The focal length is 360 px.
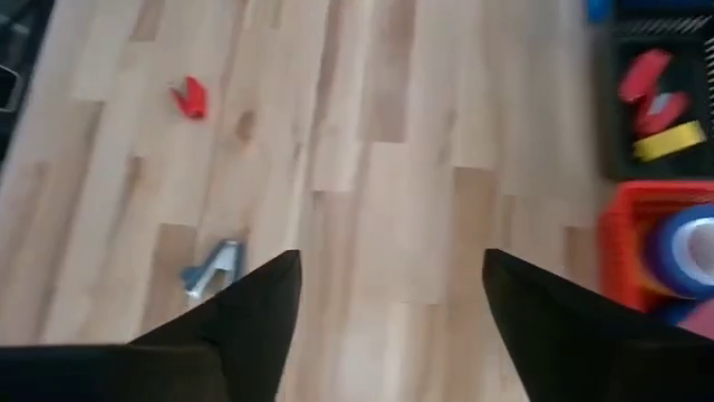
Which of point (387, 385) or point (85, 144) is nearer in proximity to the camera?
point (387, 385)

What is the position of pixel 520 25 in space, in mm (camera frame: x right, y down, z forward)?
(152, -168, 342)

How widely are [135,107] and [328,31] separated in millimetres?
213

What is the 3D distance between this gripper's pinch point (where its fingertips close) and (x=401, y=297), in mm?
202

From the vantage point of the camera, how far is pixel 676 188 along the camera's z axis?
24.0 centimetres

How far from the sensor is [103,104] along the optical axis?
0.372m

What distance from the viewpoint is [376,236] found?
12.34 inches

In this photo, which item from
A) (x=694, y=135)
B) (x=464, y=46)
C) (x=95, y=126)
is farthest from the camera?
(x=95, y=126)

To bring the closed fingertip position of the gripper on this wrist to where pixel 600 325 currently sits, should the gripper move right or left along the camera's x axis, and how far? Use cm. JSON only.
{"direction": "right", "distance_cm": 3.1}

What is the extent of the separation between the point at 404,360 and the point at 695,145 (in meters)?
0.296

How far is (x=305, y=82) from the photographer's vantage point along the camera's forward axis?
1.158 feet

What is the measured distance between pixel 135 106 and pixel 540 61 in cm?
40.2

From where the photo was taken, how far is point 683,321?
23.4 cm

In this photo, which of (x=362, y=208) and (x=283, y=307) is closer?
(x=283, y=307)

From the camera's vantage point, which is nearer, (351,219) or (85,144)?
(351,219)

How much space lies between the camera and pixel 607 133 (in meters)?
0.303

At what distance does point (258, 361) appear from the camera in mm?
73

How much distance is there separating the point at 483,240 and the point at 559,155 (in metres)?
0.101

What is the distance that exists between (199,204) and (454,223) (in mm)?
235

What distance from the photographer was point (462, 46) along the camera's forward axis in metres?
0.344

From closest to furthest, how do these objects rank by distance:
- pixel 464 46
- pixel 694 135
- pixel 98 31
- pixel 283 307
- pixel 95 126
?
1. pixel 283 307
2. pixel 694 135
3. pixel 464 46
4. pixel 95 126
5. pixel 98 31

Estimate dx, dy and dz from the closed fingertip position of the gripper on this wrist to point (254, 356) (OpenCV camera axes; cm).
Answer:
(-3.2, 1.3, -3.8)

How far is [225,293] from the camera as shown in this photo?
0.076 metres

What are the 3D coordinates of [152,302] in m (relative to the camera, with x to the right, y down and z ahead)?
(-0.189, 0.091, 0.322)

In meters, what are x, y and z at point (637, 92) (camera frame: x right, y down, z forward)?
(0.227, -0.090, 0.294)

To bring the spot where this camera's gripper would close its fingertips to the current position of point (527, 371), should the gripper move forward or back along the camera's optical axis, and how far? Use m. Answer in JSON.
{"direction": "back", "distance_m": 0.025}

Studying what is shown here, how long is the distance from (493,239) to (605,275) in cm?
8.8
